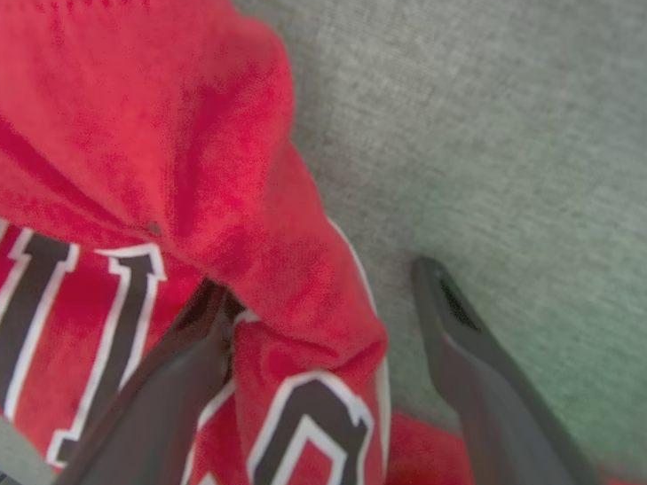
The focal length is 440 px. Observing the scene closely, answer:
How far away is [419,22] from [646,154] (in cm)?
4.6

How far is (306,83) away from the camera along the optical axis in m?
0.082

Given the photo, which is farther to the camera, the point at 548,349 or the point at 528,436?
the point at 548,349

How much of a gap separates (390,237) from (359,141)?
2.0 centimetres

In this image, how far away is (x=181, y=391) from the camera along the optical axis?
0.239 feet

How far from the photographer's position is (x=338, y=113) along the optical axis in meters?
0.083

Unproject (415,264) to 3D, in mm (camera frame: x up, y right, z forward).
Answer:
(-4, 19, 87)

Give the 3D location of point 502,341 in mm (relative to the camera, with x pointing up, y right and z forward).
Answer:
(-20, 37, 89)

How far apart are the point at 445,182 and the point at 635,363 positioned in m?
0.053

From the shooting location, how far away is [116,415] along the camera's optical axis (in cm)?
6.6

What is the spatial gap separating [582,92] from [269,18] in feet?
0.187

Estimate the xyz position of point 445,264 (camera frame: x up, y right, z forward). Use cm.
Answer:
(-0.4, 2.4, 8.7)

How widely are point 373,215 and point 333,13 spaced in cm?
3.8

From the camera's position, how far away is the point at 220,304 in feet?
0.292

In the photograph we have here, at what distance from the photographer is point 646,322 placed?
82mm

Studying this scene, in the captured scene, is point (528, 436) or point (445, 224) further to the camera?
point (445, 224)

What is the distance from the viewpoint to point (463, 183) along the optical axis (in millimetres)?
82

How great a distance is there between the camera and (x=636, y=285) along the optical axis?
81mm

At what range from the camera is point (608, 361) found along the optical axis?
86 millimetres

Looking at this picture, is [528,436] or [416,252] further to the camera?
[416,252]

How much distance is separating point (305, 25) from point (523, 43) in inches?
1.50
